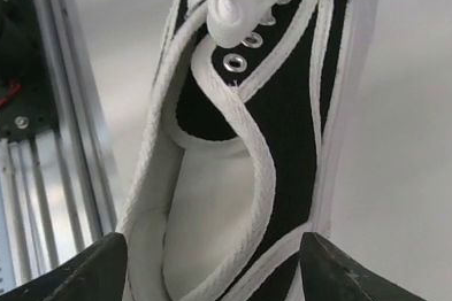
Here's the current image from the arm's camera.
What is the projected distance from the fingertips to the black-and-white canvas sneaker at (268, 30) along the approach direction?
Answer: Still 7.7 cm.
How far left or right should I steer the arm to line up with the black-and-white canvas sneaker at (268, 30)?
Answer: Probably 2.1 cm to the right.
